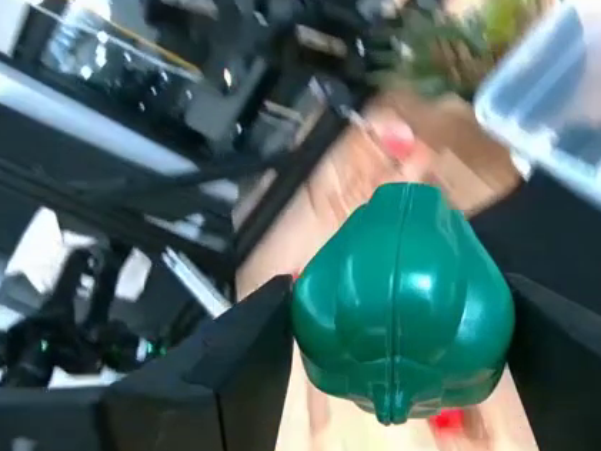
Query: Is point (106,59) in front of the dark green pepper at (403,301), as seen from the camera?
Result: No
Query: Depth-wise, point (361,447) or point (293,261): which comes first?
Result: Point (361,447)
Query: What distance is there between point (361,447) and the dark green pepper at (403,301)?
Result: 0.314m
Query: Determine the additional camera distance of point (527,14) over point (454,367).
Result: 0.215m
Query: camera to point (259,23) distance pls
Result: 0.395m
